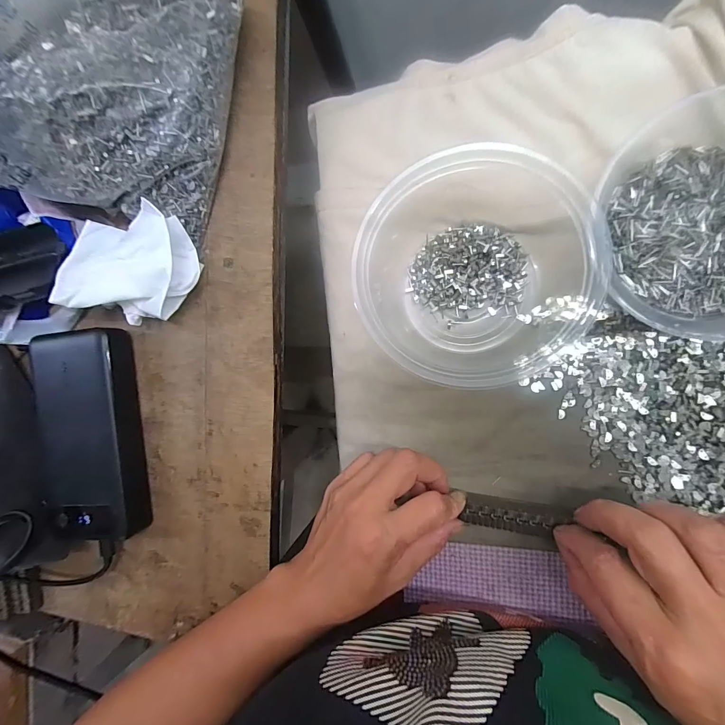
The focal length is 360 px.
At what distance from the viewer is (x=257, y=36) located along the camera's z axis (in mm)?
249

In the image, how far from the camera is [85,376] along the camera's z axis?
10.39 inches

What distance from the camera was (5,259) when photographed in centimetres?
27.2

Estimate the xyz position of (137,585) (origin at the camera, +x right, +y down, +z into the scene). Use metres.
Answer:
(-0.180, 0.179, 0.290)

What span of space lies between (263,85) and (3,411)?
315 millimetres

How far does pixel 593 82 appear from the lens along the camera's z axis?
238mm

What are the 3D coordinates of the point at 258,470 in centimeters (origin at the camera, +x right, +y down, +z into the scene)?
(-7.5, 7.8, 26.2)

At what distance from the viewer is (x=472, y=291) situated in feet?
0.827

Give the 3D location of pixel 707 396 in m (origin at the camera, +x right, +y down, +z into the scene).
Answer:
(0.203, 0.020, 0.213)

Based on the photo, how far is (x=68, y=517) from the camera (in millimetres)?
276

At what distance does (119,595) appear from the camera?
0.969ft

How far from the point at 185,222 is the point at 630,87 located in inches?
12.02

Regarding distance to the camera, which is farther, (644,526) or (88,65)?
(88,65)

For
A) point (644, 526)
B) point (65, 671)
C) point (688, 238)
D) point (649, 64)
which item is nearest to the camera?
point (644, 526)

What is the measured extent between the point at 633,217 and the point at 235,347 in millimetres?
265

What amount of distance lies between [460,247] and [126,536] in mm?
321

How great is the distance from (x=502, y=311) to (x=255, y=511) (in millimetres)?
227

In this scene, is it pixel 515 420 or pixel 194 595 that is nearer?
pixel 515 420

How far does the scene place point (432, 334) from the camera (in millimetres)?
257

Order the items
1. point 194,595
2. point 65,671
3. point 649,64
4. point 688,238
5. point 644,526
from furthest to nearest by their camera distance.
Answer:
1. point 65,671
2. point 194,595
3. point 649,64
4. point 688,238
5. point 644,526

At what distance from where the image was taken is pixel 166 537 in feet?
0.926

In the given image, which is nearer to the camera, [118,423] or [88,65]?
[88,65]

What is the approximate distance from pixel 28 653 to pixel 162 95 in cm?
55.1
